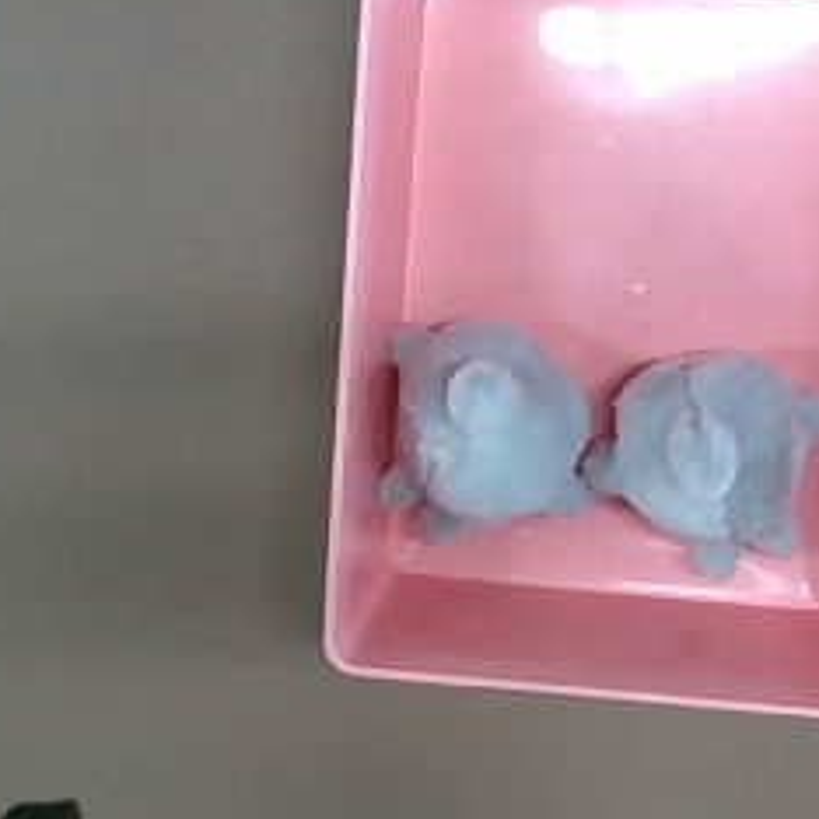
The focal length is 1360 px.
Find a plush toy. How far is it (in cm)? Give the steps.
Pixel: (712, 428)
Edge pixels: (676, 536), (764, 361)
Apparent size = sqrt((764 - 676)**2 + (536 - 361)**2) = 196 px
Physical size ~ 8.6 cm
Distance = focal length * physical size / apparent size = 1360 * 8.6 / 196 = 59.7 cm
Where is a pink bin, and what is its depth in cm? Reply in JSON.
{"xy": [656, 138], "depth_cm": 63.3}
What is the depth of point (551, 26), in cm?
62.5
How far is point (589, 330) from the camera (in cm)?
65.1
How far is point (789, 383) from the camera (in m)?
0.650
